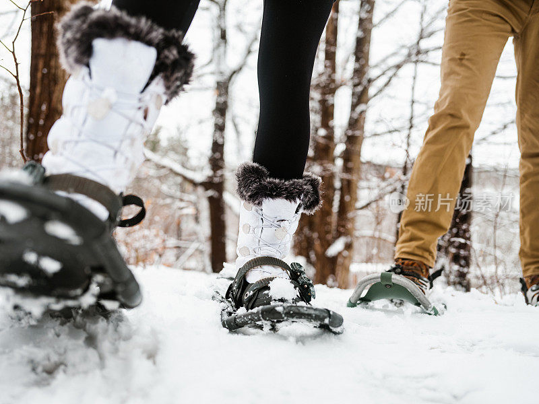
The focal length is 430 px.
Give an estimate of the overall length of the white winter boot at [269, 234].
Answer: approximately 27.1cm
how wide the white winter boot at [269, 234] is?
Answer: approximately 11.0cm
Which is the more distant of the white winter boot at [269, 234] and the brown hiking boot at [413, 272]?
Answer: the brown hiking boot
